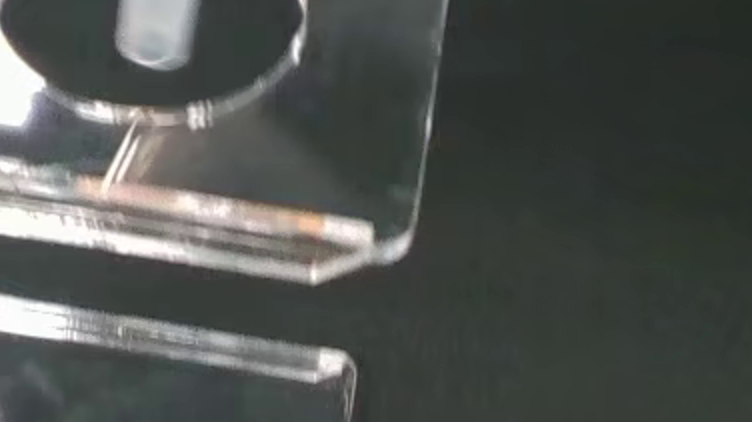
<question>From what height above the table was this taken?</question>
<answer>The camera is at 317 mm.</answer>
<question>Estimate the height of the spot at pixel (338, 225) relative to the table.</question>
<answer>It's 186 mm up.</answer>
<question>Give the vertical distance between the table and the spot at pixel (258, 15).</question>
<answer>It's 184 mm up.</answer>
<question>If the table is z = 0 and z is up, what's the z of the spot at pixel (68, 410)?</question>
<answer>It's 0 mm up.</answer>
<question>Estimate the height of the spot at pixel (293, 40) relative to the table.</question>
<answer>It's 184 mm up.</answer>
